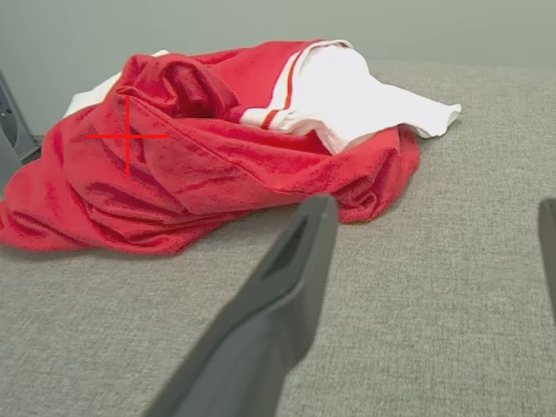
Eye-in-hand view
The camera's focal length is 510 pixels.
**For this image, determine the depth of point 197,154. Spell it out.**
Twenty-four centimetres.

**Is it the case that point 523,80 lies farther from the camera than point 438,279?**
Yes.

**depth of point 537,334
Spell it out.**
Nineteen centimetres.

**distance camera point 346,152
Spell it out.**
Twenty-five centimetres.

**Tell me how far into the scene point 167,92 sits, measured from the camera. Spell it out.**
Twenty-five centimetres.

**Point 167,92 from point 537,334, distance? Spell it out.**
Nineteen centimetres.

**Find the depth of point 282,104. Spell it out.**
Thirty centimetres.

